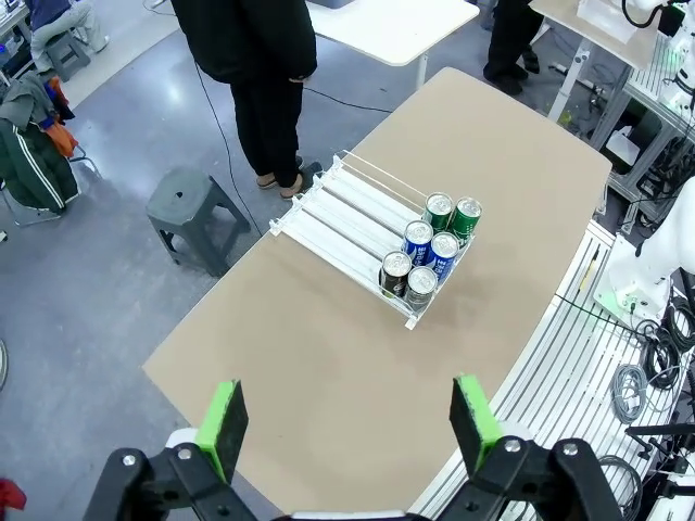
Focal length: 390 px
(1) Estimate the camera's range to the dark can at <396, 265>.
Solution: 68.7 cm
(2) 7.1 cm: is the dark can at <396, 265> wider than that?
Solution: No
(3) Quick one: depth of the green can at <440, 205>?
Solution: 71.7 cm
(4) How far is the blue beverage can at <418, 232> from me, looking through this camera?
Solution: 69.4 cm
